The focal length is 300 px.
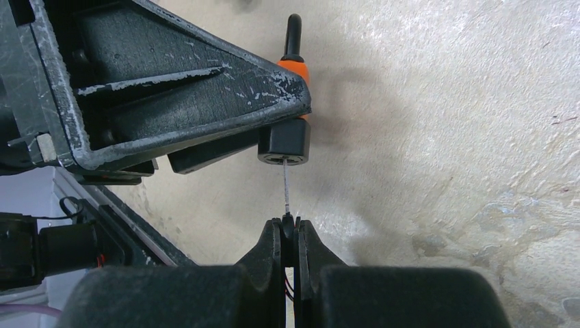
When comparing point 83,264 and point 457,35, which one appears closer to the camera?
point 457,35

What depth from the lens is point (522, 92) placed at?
0.121 m

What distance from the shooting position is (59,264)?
36.4cm

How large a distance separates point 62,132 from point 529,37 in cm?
17.6

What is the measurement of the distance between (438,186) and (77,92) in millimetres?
150

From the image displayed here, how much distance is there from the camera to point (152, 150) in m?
0.101

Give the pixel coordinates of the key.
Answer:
(286,190)

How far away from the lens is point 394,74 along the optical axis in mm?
156

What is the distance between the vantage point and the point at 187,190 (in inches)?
11.26

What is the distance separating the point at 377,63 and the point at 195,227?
21.2 centimetres

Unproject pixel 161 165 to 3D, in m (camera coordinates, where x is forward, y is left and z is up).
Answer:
(0.319, 0.144, 0.003)

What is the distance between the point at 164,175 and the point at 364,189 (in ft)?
0.764

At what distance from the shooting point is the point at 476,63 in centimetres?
13.2

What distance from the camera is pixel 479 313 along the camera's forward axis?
3.1cm

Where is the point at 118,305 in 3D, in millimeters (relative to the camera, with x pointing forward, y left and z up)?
(31, 19, -15)

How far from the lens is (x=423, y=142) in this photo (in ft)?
0.480

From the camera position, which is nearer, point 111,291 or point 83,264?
point 111,291

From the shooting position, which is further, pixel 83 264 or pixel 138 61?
pixel 83 264
